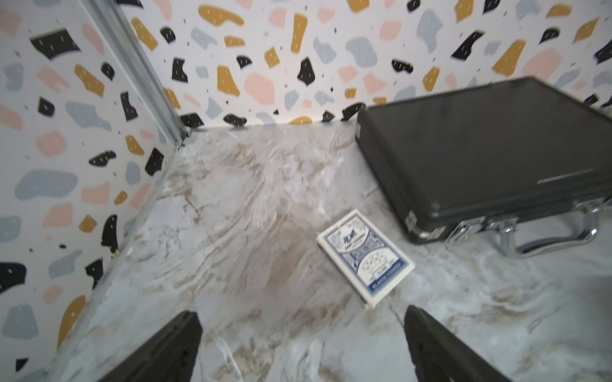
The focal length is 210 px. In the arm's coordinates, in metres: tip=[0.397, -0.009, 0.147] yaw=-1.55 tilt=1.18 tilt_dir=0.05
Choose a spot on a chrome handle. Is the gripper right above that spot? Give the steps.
Chrome handle: at (545, 245)
Where the gripper would land: (314, 359)
Offset right in the image ≈ 0.258 m
Offset up in the image ≈ 0.092 m
Image right, in the arm's axes = (cos(yaw), sin(yaw)) = (cos(-1.55), sin(-1.55)) = (0.021, -1.000)
Image up, in the arm's axes = (-sin(yaw), cos(yaw)) = (1.000, 0.021)
Move = offset right × image right + offset up × image up = 0.258 × (0.021, -1.000) + 0.092 × (1.000, 0.021) = (0.097, -0.256) m
New position = tip + move = (0.397, -0.009) + (0.097, -0.256) = (0.494, -0.265) m
Distance to move = √(0.097² + (-0.256)²) = 0.274 m
Lined up (within 0.02 m)? 0.274 ≥ 0.02, so no
